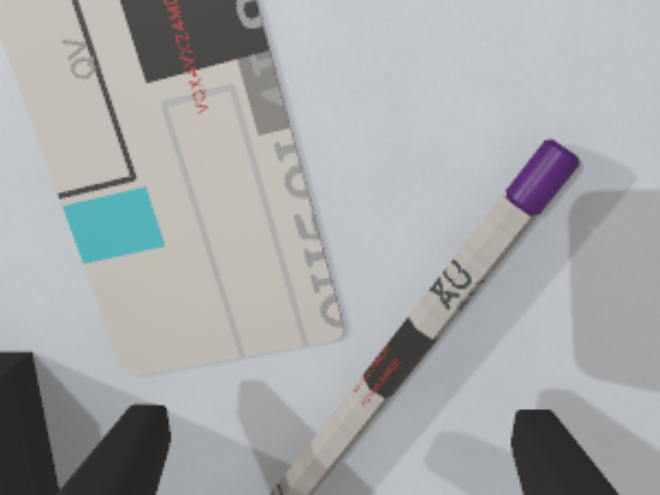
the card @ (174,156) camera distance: 13.4 centimeters
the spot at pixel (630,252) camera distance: 12.8 centimeters
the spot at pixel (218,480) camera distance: 15.9 centimeters
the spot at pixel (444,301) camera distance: 12.9 centimeters
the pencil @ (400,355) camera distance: 13.4 centimeters
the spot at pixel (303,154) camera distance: 13.1 centimeters
